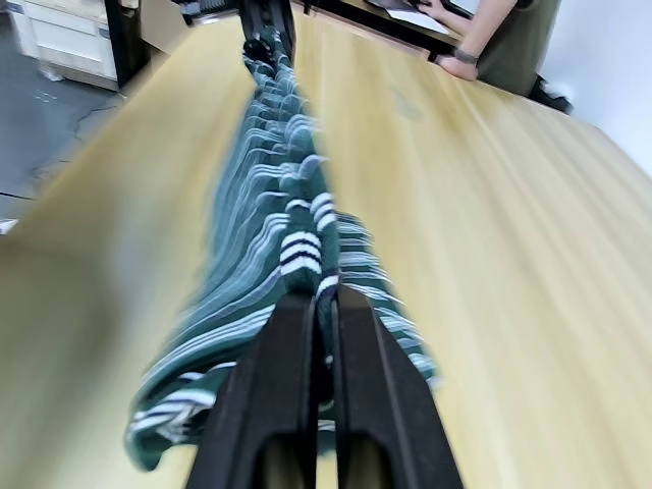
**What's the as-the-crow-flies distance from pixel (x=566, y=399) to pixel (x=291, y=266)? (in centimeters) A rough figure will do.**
29

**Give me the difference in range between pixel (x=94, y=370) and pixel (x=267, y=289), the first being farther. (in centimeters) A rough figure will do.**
7

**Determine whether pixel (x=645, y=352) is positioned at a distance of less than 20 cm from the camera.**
No

